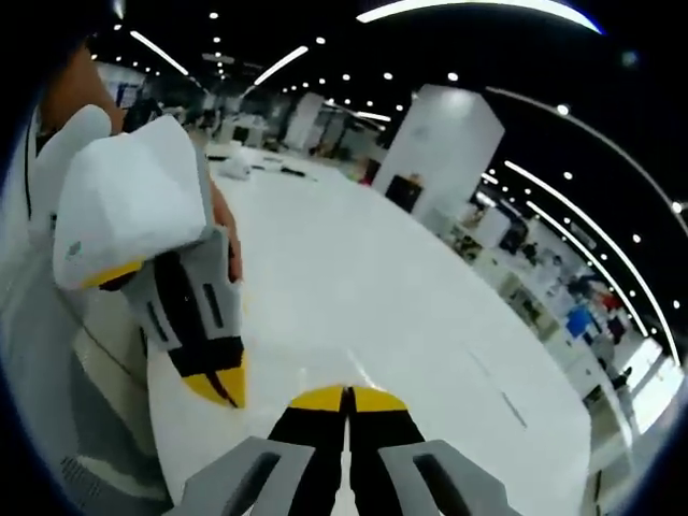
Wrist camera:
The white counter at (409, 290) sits 0.54 metres from the camera.
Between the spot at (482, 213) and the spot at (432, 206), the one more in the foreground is the spot at (482, 213).
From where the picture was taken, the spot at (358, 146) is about 4.42 metres away.
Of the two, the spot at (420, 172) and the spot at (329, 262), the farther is the spot at (420, 172).
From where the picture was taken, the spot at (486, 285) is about 0.90 metres away.
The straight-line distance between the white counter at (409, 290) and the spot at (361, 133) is 4.85 metres.
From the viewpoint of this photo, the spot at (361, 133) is 4.28 metres away.
